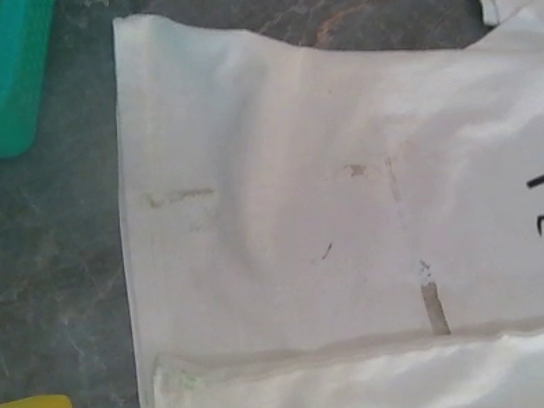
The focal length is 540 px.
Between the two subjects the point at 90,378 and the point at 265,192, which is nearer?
the point at 90,378

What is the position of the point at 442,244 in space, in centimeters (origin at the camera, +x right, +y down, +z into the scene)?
(11.0, 2.6, 34.1)

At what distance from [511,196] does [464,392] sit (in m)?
0.13

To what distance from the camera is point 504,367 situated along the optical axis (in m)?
0.31

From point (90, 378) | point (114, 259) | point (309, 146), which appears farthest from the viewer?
point (309, 146)

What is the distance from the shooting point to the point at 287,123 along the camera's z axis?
0.37 meters

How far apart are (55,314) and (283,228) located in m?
0.15

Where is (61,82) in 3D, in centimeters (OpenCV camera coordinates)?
(-14.6, -8.5, 38.8)

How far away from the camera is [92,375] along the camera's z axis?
320 millimetres

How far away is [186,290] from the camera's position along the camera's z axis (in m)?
0.34

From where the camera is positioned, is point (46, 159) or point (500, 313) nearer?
point (500, 313)

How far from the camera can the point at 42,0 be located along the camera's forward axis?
353 mm

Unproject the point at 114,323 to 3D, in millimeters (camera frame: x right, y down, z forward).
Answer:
(-93, 71, 330)

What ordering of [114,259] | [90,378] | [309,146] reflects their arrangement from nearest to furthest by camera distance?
[90,378]
[114,259]
[309,146]

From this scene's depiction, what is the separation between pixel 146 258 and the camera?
0.34 meters

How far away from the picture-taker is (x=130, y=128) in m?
0.37

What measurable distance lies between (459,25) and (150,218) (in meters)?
0.27

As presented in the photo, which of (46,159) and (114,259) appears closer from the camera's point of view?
(114,259)

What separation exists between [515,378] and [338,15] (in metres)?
0.28

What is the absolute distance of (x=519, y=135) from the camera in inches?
14.42

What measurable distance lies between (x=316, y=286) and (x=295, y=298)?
0.01 m

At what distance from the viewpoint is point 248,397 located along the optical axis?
31.3 centimetres

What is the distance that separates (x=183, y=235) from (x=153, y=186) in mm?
39
